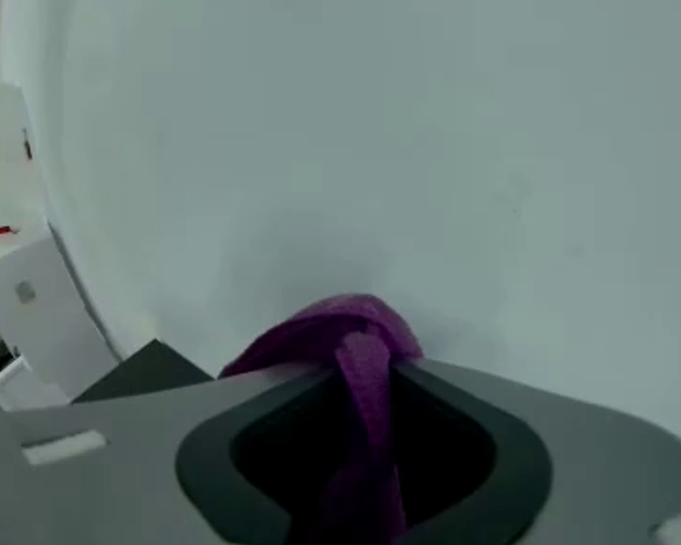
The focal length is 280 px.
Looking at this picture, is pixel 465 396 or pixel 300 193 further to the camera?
pixel 300 193

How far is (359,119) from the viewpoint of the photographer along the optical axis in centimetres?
12.6

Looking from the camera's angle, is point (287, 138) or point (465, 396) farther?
point (287, 138)

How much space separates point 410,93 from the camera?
11.0cm

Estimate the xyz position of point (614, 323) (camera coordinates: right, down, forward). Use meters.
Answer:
(0.137, 0.033, 0.109)

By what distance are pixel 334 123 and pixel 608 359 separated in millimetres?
198

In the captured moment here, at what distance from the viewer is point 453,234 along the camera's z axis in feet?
0.43

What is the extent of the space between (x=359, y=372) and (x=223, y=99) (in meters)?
0.17

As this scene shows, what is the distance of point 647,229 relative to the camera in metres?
0.08

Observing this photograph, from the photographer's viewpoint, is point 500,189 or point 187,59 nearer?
point 500,189

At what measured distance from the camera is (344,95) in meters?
0.12

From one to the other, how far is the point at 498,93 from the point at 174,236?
0.26 m

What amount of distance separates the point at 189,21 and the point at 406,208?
0.19 meters

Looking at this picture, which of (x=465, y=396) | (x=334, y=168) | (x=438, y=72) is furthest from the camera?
(x=334, y=168)

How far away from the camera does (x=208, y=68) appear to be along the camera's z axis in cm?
15.0

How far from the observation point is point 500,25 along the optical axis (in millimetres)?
78

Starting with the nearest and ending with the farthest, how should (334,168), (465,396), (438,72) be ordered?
(465,396) < (438,72) < (334,168)

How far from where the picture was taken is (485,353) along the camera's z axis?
150 mm

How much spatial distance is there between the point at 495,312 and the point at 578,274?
0.05 metres

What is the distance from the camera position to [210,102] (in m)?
0.16

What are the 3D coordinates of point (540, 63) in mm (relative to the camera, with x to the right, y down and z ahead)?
(80, -83, 78)

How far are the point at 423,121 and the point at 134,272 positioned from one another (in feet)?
1.20

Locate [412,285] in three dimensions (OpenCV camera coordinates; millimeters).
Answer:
(39, 8, 153)
